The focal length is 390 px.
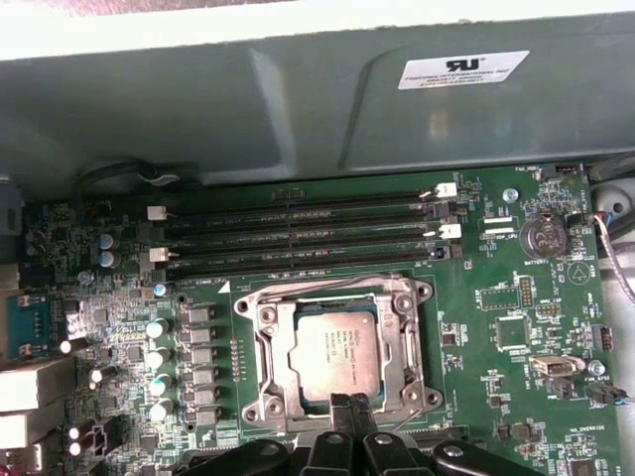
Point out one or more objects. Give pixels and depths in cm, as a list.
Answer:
- thin lever rod (317, 289): 20.2 cm
- cpu cover (270, 343): 19.9 cm
- case wall (297, 110): 12.2 cm

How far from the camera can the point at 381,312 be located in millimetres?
198

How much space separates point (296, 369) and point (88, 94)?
0.483ft

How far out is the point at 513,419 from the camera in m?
0.203

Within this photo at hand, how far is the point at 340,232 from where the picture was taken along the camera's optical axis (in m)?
0.206

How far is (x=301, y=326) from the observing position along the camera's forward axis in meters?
0.197

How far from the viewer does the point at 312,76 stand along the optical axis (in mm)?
100

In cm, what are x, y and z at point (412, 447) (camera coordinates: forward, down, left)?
(10.4, 5.5, -2.5)

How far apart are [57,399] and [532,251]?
24.9cm

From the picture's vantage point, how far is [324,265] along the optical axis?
0.203 metres

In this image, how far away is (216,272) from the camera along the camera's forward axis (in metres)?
0.200

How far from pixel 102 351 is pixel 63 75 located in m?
0.152

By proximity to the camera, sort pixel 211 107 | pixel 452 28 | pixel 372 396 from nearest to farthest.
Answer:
1. pixel 452 28
2. pixel 211 107
3. pixel 372 396

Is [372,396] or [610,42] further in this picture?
[372,396]

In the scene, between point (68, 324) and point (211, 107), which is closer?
point (211, 107)

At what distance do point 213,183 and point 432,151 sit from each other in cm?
11.3

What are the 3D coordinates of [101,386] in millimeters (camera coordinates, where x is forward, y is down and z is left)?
(202, 75, 112)

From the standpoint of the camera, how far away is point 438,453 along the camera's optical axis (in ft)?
0.330
